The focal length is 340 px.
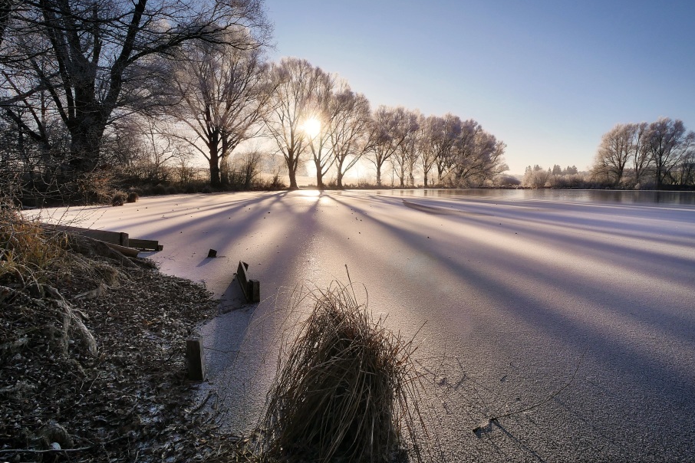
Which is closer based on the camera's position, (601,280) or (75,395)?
(75,395)

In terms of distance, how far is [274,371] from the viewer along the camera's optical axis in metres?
2.21

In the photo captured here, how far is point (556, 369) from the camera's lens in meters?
2.14

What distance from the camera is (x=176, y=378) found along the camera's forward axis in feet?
6.79

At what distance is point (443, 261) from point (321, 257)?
5.83ft

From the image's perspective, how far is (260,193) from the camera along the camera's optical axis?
2267cm

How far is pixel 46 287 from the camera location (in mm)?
2477

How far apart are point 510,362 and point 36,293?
3.19m

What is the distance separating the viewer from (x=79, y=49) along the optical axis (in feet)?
15.3

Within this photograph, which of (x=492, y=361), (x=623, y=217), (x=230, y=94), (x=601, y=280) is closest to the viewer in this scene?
(x=492, y=361)

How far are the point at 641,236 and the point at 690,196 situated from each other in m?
25.8

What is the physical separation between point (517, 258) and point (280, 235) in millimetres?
4371

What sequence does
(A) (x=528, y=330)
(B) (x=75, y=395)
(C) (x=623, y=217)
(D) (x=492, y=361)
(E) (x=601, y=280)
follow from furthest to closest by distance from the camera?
1. (C) (x=623, y=217)
2. (E) (x=601, y=280)
3. (A) (x=528, y=330)
4. (D) (x=492, y=361)
5. (B) (x=75, y=395)

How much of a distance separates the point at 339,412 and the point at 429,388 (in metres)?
0.82

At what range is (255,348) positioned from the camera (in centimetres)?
252

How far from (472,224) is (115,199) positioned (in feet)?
40.8

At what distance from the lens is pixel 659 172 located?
147 feet

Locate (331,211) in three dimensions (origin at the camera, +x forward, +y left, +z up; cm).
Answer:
(1184, 52, 71)

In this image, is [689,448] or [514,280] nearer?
[689,448]

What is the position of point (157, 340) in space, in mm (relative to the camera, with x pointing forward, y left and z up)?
(2473, 1331, -766)

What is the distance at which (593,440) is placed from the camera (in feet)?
5.13

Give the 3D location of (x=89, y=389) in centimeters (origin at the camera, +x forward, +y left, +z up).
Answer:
(186, 135, -83)

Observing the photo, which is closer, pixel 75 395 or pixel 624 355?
pixel 75 395
